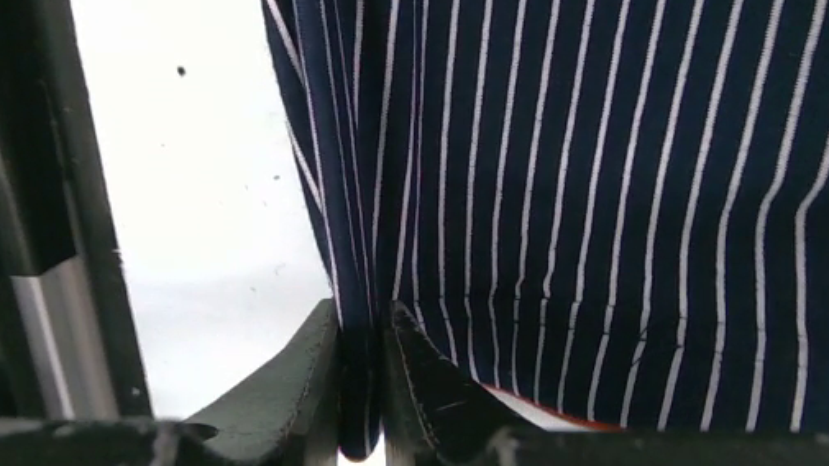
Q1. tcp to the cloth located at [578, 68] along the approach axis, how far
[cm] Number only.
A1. 2.9

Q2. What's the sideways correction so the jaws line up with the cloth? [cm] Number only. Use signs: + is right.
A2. +4.5

